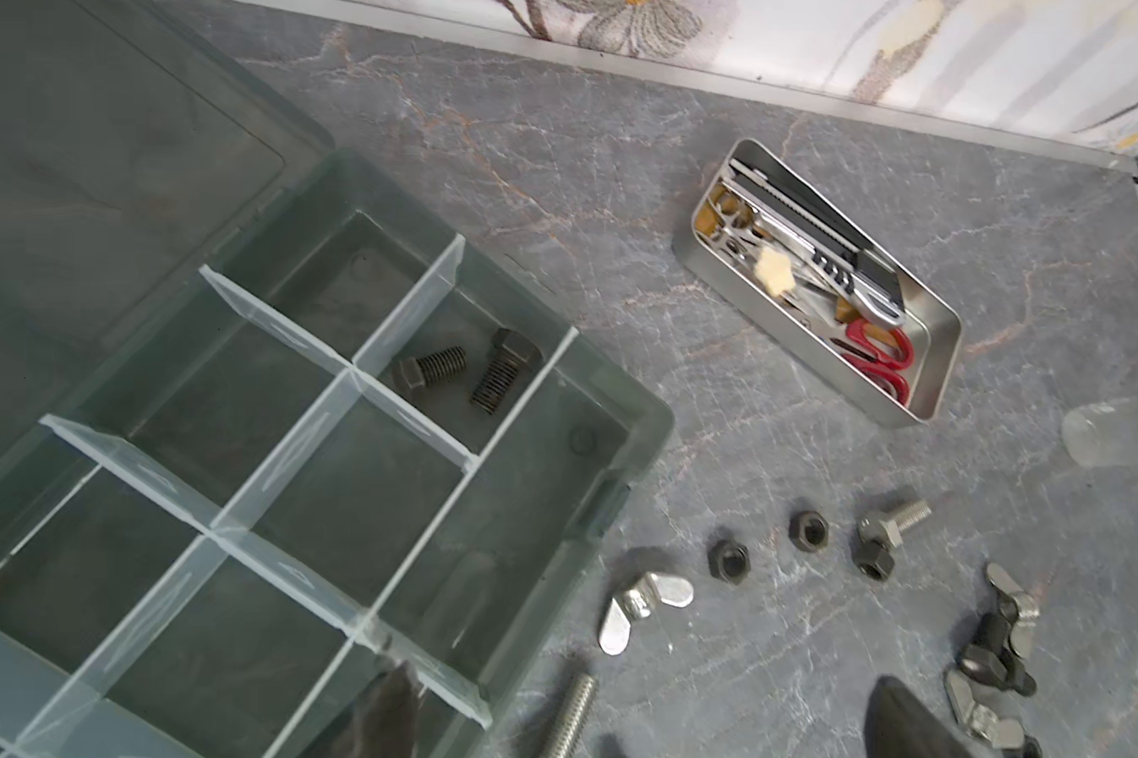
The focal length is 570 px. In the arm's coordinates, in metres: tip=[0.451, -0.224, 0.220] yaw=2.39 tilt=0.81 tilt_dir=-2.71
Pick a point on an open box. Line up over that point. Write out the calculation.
Open box: at (539, 577)
Going straight down, the gripper lands at: (481, 597)
Error right in the picture ≈ 0.028 m
Error up in the picture ≈ 0.007 m
Picture right, in the arm's axes = (cos(yaw), sin(yaw)) = (cos(2.39), sin(2.39)) = (-0.731, 0.683)
Picture up, in the arm's axes = (-sin(yaw), cos(yaw)) = (-0.683, -0.731)
Move = error right × picture right + error up × picture up = 0.028 × (-0.731, 0.683) + 0.007 × (-0.683, -0.731) = (-0.025, 0.014) m
New position = tip + move = (0.451, -0.224) + (-0.025, 0.014) = (0.426, -0.210) m
Length of the move = √((-0.025)² + 0.014²) = 0.029 m
Lined up already (within 0.02 m)? 0.029 ≥ 0.02, so no
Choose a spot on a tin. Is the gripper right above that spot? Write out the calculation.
Tin: at (939, 366)
Going straight down, the gripper lands at: (481, 597)
Error right in the picture ≈ 0.292 m
Error up in the picture ≈ 0.130 m
Picture right, in the arm's axes = (cos(yaw), sin(yaw)) = (cos(2.39), sin(2.39)) = (-0.731, 0.683)
Picture up, in the arm's axes = (-sin(yaw), cos(yaw)) = (-0.683, -0.731)
Move = error right × picture right + error up × picture up = 0.292 × (-0.731, 0.683) + 0.130 × (-0.683, -0.731) = (-0.302, 0.104) m
New position = tip + move = (0.451, -0.224) + (-0.302, 0.104) = (0.149, -0.120) m
Length of the move = √((-0.302)² + 0.104²) = 0.319 m
Lined up (within 0.02 m)? 0.319 ≥ 0.02, so no
